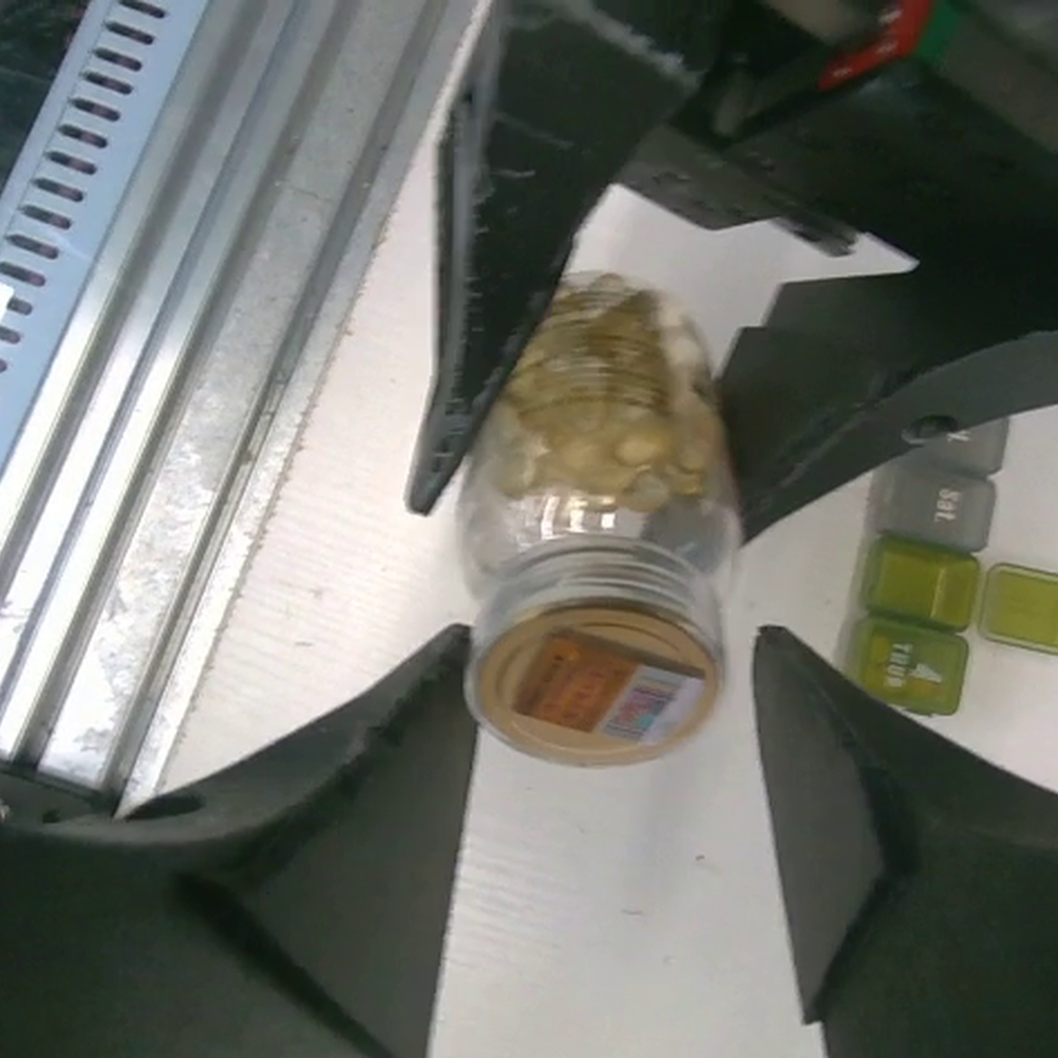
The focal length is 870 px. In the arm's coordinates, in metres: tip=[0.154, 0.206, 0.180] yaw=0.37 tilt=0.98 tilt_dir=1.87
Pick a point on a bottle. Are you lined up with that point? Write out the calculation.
Bottle: pixel (596, 520)
Spot straight below the gripper: (619, 646)
Offset right in the image ~ -0.005 m
Offset up in the image ~ 0.019 m
Image right, in the arm's axes = (cos(yaw), sin(yaw)) = (cos(0.37), sin(0.37)) = (0.932, 0.362)
Image up, in the arm's axes = (-sin(yaw), cos(yaw)) = (-0.362, 0.932)
Move = offset right * image right + offset up * image up = -0.005 * (0.932, 0.362) + 0.019 * (-0.362, 0.932) = (-0.012, 0.016) m
Target = tip + move = (0.154, 0.206) + (-0.012, 0.016) = (0.142, 0.222) m
Distance to move = sqrt((-0.012)**2 + 0.016**2) = 0.02000 m
Lined up (within 0.02 m)? 0.02000 >= 0.02, so no
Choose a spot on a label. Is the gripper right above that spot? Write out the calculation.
Label: pixel (587, 683)
Spot straight below the gripper: (619, 646)
Offset right in the image ~ -0.006 m
Offset up in the image ~ -0.005 m
Image right, in the arm's axes = (cos(yaw), sin(yaw)) = (cos(0.37), sin(0.37)) = (0.932, 0.362)
Image up, in the arm's axes = (-sin(yaw), cos(yaw)) = (-0.362, 0.932)
Move = offset right * image right + offset up * image up = -0.006 * (0.932, 0.362) + (-0.005) * (-0.362, 0.932) = (-0.004, -0.007) m
Target = tip + move = (0.154, 0.206) + (-0.004, -0.007) = (0.150, 0.199) m
Distance to move = sqrt((-0.004)**2 + (-0.007)**2) = 0.008 m
Lined up (within 0.02 m)? 0.008 < 0.02, so yes
